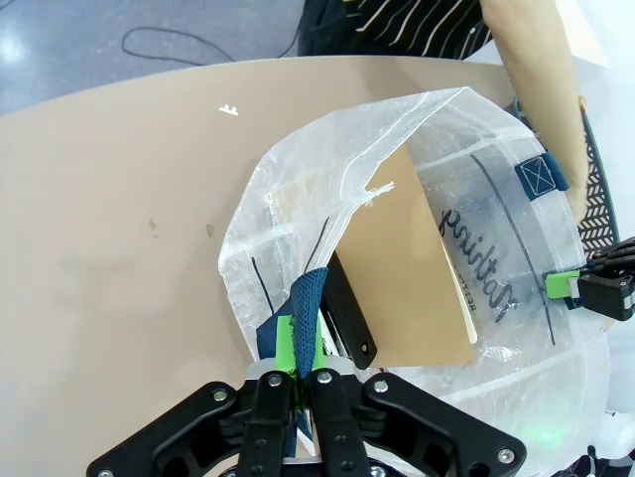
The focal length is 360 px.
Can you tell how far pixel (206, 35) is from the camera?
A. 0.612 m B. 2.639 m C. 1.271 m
C.
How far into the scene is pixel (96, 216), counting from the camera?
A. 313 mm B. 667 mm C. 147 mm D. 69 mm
A.
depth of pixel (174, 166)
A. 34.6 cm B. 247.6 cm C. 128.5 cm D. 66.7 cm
A.
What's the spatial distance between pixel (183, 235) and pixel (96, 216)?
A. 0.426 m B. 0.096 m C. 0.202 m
B.
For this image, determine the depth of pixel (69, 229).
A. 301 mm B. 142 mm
A.
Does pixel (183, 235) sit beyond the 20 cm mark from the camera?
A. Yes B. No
A.
